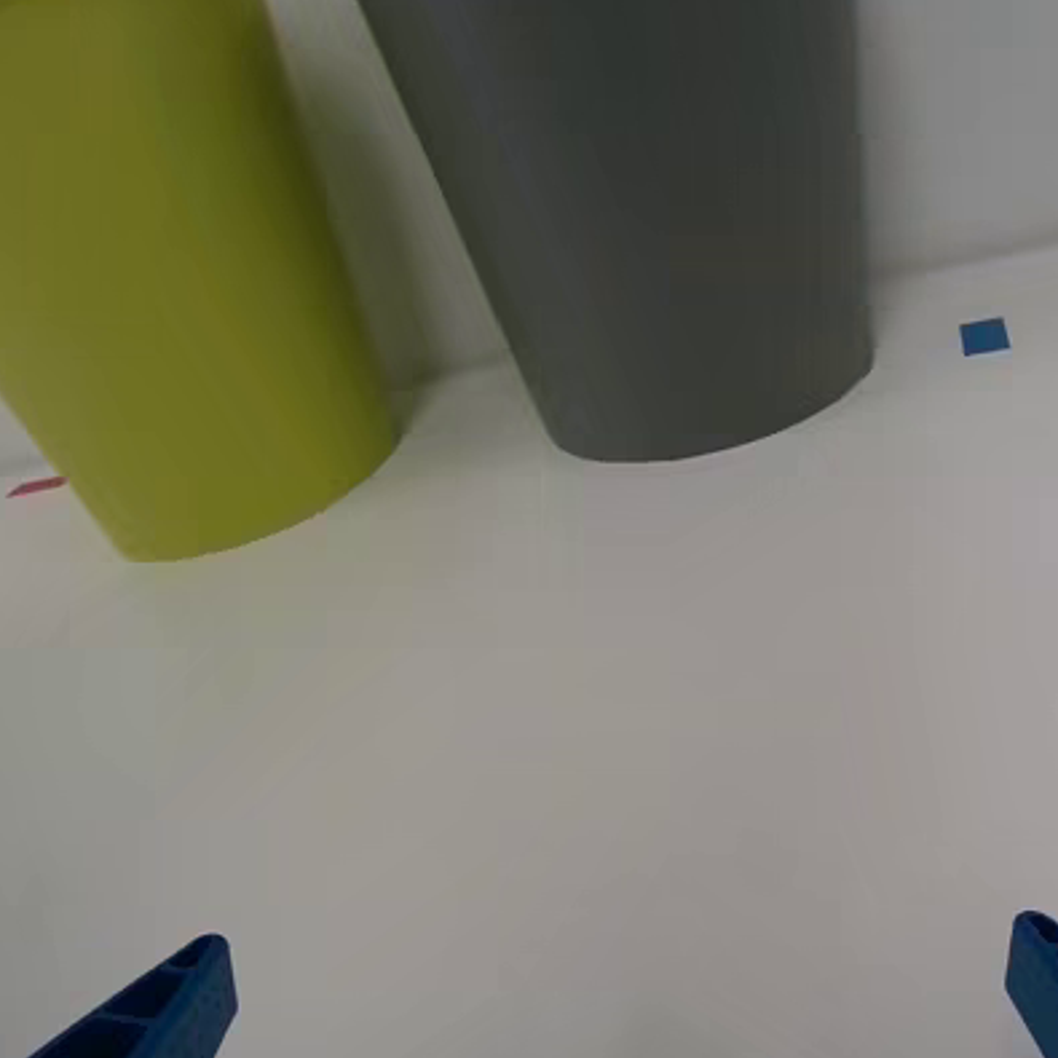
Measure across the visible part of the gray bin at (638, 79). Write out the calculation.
True size ≈ 16.2 cm
Edges: (419, 131), (855, 113)
Size in pixels = √((855 − 419)² + (131 − 113)²) = 436 px
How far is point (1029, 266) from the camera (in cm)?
50.2
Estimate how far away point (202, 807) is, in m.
0.322
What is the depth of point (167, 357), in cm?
43.4
